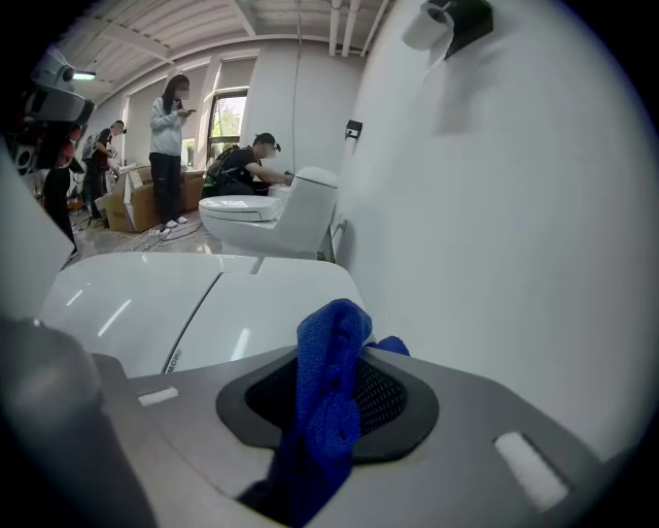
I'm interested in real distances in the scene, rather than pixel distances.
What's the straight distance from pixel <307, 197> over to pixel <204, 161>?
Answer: 319.2 cm
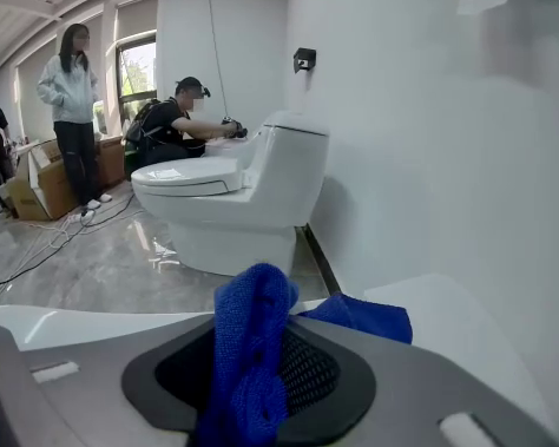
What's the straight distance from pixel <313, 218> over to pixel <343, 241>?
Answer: 34.7 cm
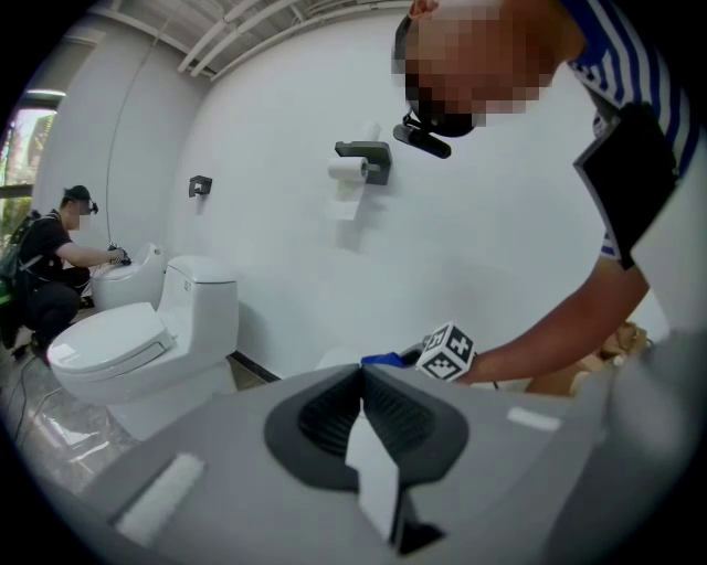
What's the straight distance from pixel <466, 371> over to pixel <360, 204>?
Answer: 55.8 cm
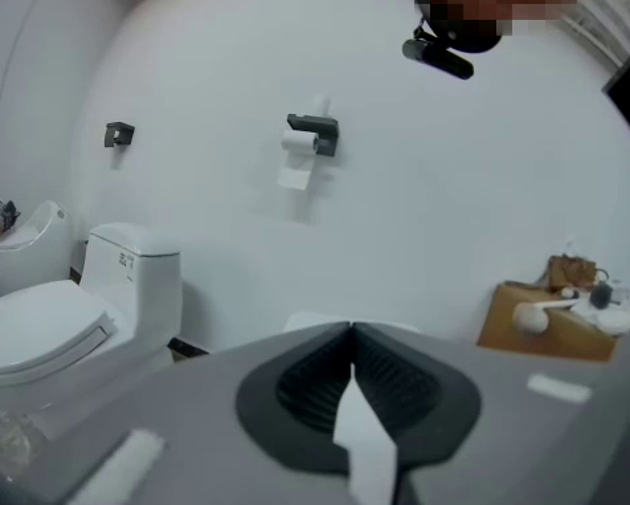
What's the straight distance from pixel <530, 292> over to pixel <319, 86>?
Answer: 122.6 cm
